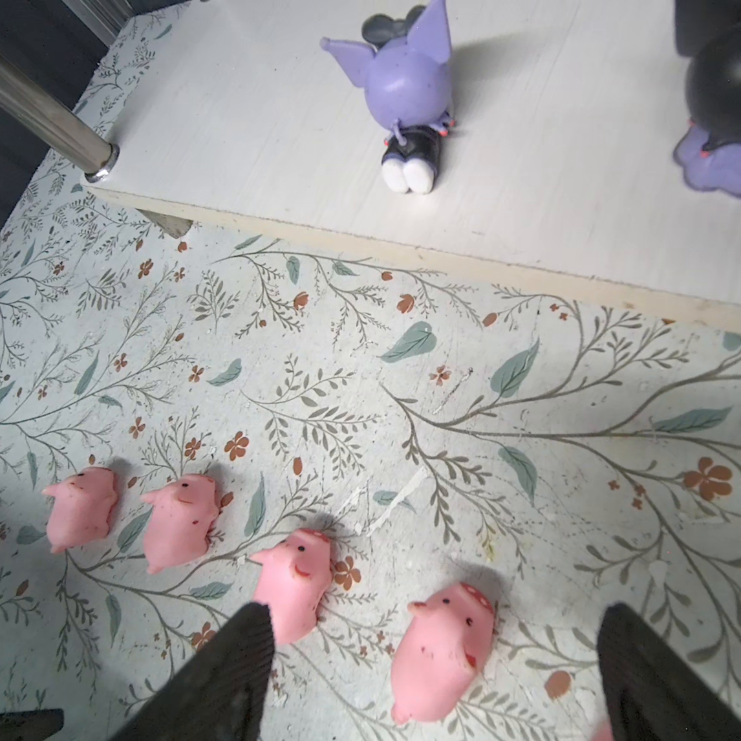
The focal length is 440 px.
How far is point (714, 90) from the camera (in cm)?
11.2
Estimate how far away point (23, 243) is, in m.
0.455
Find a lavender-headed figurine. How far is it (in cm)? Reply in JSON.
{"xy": [396, 66], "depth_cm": 16.2}
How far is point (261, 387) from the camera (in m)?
0.270
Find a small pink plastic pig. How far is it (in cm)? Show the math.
Location: (447, 642)
Endpoints: (399, 645), (482, 667)
Span in pixels = √((482 - 399)² + (667 - 645)²) = 86 px
Actual span ≈ 3.3 cm
Depth = focal length × actual span / span in pixels = 440 × 3.3 / 86 = 16.9 cm
